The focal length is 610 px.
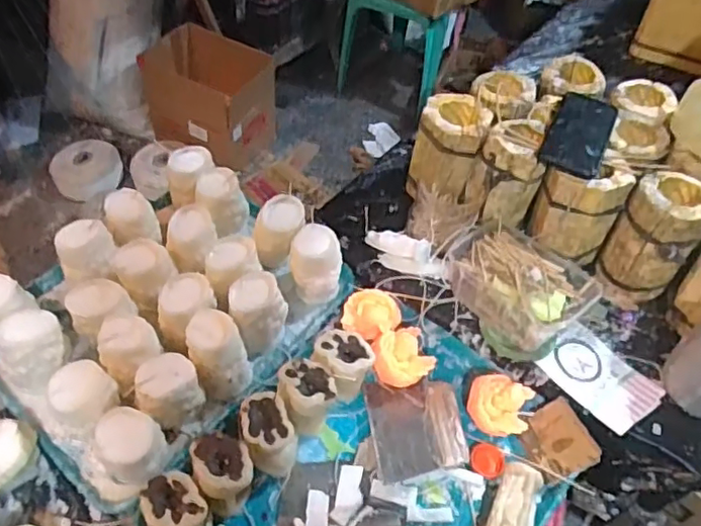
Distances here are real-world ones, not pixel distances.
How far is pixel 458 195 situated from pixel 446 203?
39mm

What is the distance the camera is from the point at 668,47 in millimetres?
1168

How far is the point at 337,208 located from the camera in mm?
904

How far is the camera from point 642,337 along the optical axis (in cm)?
80.4

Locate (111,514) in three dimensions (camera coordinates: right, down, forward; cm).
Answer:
(-26.4, 27.8, 65.9)

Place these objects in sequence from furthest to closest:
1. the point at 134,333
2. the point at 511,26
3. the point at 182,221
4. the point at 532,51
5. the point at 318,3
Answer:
the point at 511,26 > the point at 318,3 > the point at 532,51 > the point at 182,221 > the point at 134,333

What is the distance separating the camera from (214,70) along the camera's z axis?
1.963 m

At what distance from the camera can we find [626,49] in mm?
1227

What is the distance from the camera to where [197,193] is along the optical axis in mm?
848

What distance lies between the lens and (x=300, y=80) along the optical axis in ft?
7.629

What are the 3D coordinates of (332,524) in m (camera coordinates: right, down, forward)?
(-0.020, 0.288, 0.669)

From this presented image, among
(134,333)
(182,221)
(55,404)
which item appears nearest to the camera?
(55,404)

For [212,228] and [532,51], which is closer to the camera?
[212,228]

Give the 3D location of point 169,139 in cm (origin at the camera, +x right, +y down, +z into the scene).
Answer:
(-59.2, -40.5, 195.3)

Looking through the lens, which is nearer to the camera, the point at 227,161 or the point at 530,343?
the point at 530,343

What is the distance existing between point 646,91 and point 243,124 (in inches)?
49.54

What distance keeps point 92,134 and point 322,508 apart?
1839mm

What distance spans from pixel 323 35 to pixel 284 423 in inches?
76.60

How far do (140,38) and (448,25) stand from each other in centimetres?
105.0

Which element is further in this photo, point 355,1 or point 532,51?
point 355,1

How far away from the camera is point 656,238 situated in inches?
29.64

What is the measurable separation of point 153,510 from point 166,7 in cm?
192.3

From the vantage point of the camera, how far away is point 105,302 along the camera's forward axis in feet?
2.358
